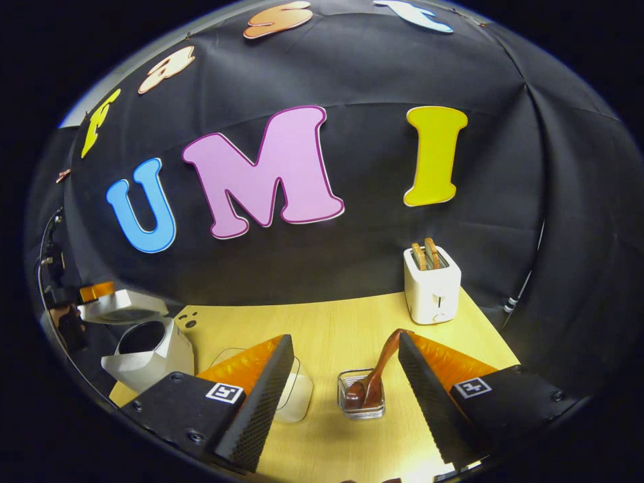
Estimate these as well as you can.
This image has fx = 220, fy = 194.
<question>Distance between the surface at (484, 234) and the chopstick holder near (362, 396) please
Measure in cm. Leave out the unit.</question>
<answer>59.9</answer>
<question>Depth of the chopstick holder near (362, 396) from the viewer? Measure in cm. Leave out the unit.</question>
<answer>25.3</answer>
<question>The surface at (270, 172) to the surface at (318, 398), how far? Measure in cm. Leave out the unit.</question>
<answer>56.6</answer>
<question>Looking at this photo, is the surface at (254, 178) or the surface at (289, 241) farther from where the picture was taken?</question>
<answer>surface at (289, 241)</answer>
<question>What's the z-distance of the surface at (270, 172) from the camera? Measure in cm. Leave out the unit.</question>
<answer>45.4</answer>
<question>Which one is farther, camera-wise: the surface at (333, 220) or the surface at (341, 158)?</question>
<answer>surface at (333, 220)</answer>
